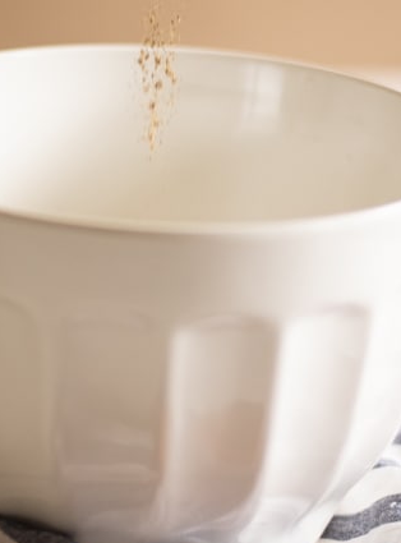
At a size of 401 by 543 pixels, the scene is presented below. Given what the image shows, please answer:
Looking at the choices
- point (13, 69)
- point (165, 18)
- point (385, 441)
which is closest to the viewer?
point (385, 441)

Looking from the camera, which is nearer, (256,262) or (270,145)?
(256,262)

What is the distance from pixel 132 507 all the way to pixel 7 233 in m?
0.13

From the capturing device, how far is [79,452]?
474mm

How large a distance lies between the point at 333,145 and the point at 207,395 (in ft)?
0.82

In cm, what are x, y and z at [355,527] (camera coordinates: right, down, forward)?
(8, 13, 60)

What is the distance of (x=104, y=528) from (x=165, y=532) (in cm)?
3

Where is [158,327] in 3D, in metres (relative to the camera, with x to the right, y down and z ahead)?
(-0.02, 0.02, 0.44)

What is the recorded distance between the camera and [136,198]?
0.75 m

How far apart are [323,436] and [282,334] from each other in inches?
2.4

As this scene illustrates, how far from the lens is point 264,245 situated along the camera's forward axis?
434 mm

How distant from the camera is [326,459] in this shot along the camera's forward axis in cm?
50

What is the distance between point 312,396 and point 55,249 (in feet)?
0.40

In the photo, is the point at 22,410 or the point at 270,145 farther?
the point at 270,145

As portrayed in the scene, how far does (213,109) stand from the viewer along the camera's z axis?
2.30ft

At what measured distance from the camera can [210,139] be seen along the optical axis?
71 centimetres

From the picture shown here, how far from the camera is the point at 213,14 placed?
1572mm

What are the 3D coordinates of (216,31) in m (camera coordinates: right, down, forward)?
(0.02, -0.32, 1.58)

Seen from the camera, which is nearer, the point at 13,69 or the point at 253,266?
the point at 253,266

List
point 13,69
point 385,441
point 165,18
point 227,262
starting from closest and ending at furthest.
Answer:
point 227,262 < point 385,441 < point 13,69 < point 165,18

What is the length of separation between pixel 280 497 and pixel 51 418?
0.11m

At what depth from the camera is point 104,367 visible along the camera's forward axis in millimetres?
453

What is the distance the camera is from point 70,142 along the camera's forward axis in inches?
28.3
